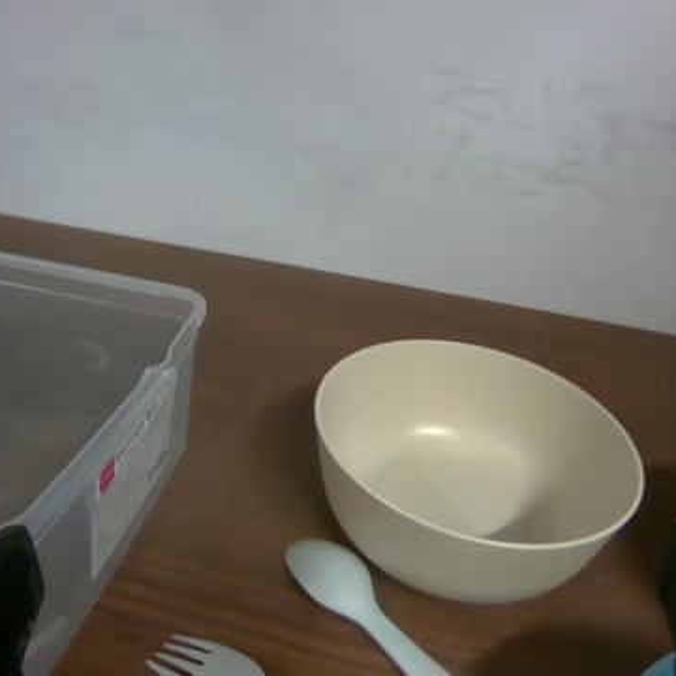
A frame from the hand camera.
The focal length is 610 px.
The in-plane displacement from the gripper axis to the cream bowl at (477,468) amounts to 8.8 centimetres right and 16.2 centimetres down.
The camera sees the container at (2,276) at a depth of 34.1 centimetres.
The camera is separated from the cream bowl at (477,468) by 38.1 centimetres.
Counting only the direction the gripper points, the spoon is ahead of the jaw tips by 14.0 centimetres.
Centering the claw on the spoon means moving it 0.7 centimetres right and 15.5 centimetres down.
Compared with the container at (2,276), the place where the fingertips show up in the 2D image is lower.
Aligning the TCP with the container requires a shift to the left.
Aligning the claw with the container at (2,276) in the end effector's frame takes 18.8 centimetres left and 4.0 centimetres down.
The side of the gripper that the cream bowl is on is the right.
